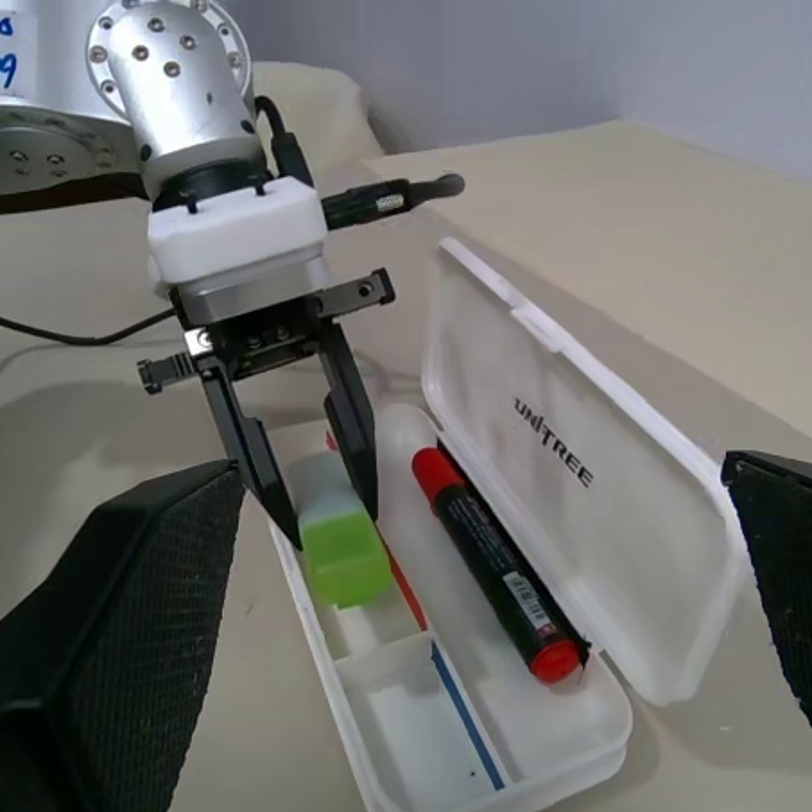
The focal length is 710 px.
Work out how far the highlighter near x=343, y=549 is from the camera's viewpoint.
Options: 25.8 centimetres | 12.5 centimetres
25.8 centimetres
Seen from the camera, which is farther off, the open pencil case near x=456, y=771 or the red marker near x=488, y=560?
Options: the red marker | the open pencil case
the red marker
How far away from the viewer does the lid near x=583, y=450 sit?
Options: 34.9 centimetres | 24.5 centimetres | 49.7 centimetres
24.5 centimetres
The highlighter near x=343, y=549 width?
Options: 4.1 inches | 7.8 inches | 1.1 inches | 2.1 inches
1.1 inches
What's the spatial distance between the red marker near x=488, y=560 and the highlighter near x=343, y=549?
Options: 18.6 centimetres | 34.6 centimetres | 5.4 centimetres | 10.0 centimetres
5.4 centimetres
